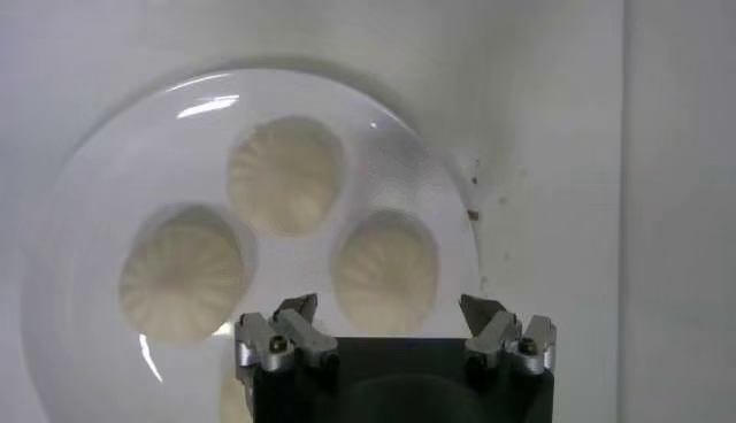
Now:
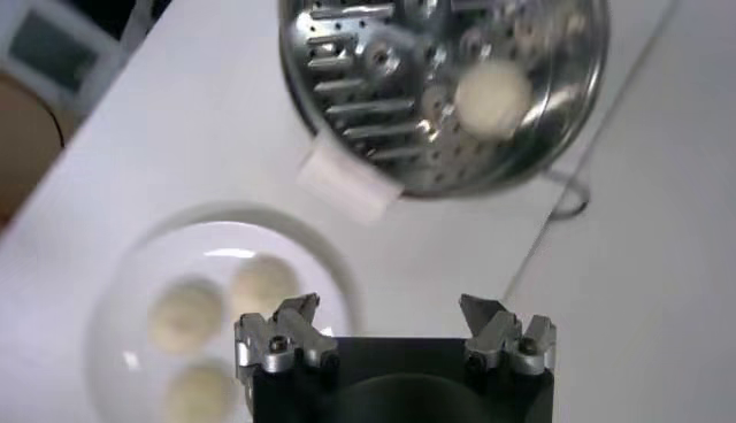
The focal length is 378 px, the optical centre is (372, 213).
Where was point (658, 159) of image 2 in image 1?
out of view
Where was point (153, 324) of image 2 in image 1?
[78, 321]
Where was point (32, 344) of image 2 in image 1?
out of view
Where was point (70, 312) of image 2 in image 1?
out of view
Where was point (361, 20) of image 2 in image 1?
out of view
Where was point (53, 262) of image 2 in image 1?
out of view
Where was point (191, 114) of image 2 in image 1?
out of view
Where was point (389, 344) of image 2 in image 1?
on the gripper
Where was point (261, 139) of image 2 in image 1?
out of view
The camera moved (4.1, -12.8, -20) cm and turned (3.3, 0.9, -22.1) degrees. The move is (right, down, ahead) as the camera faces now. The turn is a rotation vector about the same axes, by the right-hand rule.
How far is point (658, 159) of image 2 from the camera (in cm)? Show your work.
Same point in image 1: out of view, so can't triangulate
Depth ≈ 49.5 cm
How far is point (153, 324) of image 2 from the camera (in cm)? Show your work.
Same point in image 1: (78, 321)
Lens distortion: small
With the camera's turn undone = (78, 321) rotated by (-3.3, -0.9, 22.1) degrees = (42, 223)
Shift in x = 42 - 153 = -111 px
Pixels from centre = 42 - 372 = -330 px
Depth = (focal length · move right - pixels from centre · move ahead) / shift = (378 · 4.1 - (-330) · (-20)) / (-111) = (1549.8 - 6600) / (-111) = -5050.2 / (-111) = 45.5 cm
